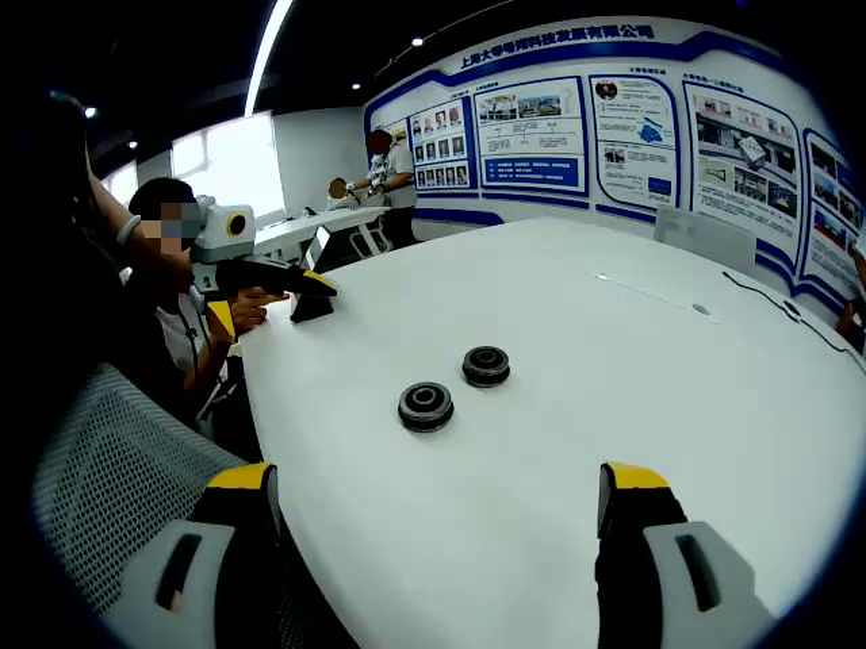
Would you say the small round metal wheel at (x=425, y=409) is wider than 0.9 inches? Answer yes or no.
Yes.

